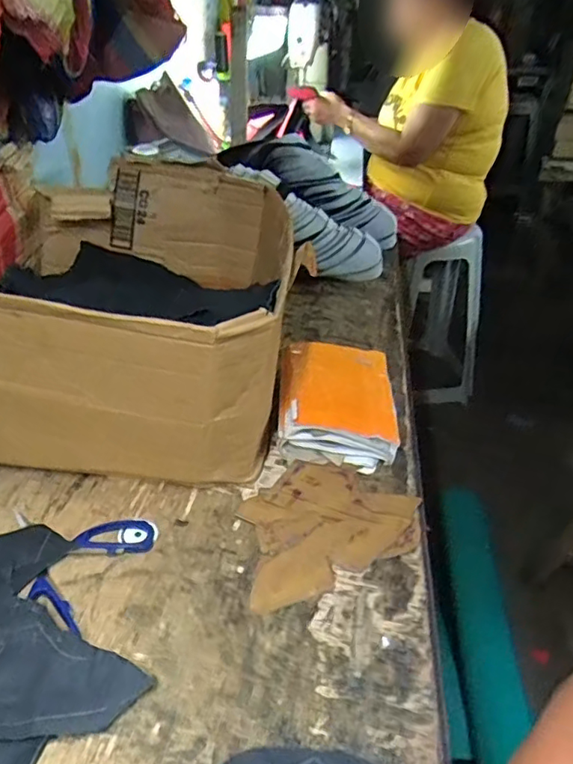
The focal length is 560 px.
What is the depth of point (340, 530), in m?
0.577
